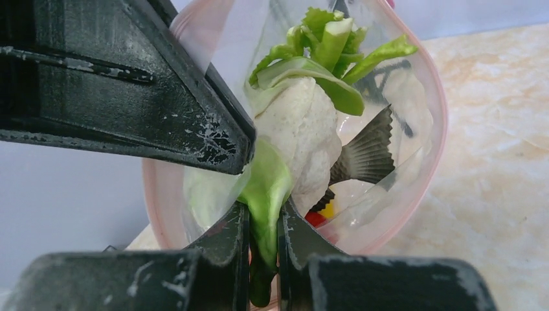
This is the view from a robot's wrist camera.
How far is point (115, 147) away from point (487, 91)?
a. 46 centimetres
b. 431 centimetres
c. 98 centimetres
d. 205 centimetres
a. 46 centimetres
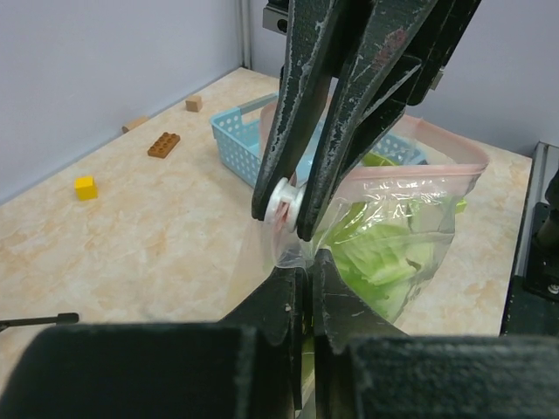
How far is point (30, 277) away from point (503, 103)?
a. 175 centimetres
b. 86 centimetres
b. 86 centimetres
